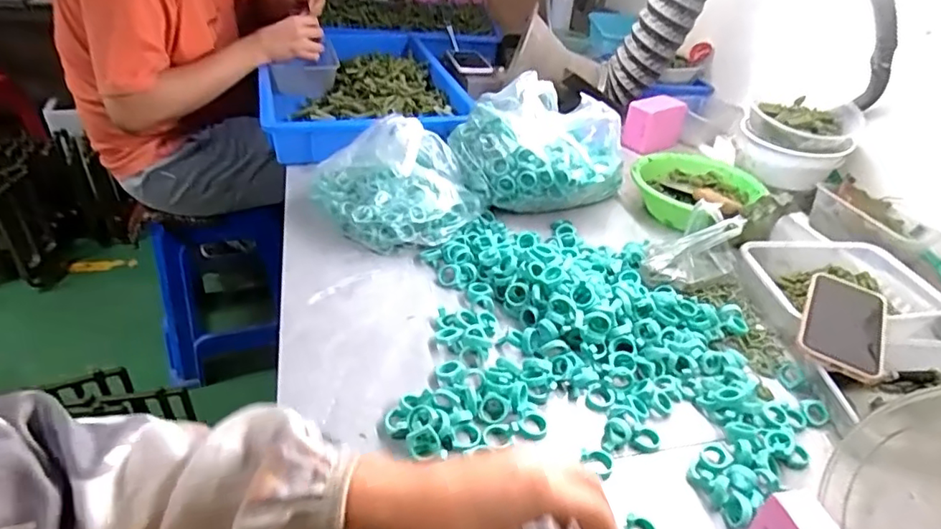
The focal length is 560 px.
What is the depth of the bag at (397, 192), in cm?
76.2
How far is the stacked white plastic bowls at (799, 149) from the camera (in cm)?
91.8
